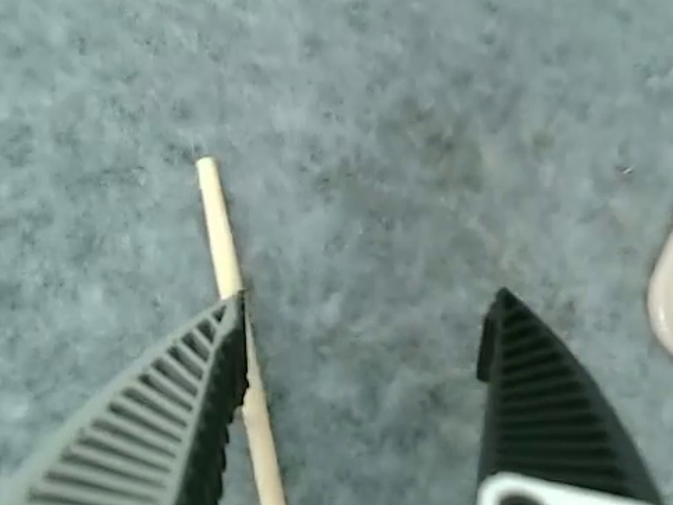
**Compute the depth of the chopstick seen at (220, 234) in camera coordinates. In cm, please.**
15.2

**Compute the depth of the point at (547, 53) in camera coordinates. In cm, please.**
18.8

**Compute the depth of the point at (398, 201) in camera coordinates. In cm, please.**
16.9

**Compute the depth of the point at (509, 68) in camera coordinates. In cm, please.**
18.4

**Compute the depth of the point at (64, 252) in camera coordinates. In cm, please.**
14.3

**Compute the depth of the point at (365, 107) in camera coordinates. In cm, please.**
16.9

